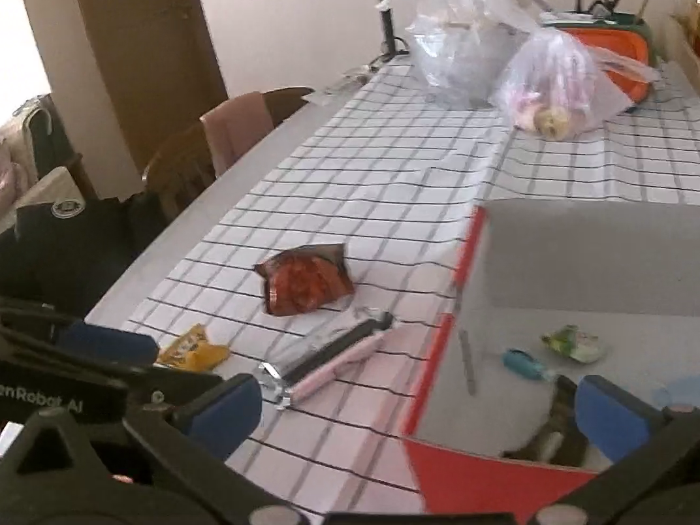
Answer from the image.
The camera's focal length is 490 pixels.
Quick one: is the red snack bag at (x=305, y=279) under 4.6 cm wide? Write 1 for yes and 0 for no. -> 0
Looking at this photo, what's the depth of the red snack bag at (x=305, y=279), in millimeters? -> 445 mm
